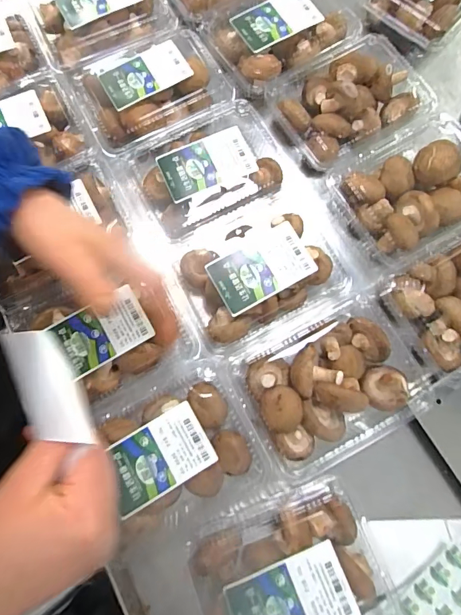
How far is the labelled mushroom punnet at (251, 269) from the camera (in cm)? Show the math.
Edge pixels: (185, 300), (335, 227)
Physical size ≈ 18.0 cm
Size in pixels = sqrt((335 - 185)^2 + (300 - 227)^2) = 167 px
Focal length ≈ 410 px
Distance = focal length * physical size / size in pixels = 410 * 18.0 / 167 = 44.2 cm
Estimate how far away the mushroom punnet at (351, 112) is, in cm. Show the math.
Edge pixels: (284, 136), (409, 64)
Physical size ≈ 17.8 cm
Size in pixels = sqrt((409 - 284)^2 + (136 - 64)^2) = 144 px
Distance = focal length * physical size / size in pixels = 410 * 17.8 / 144 = 50.7 cm
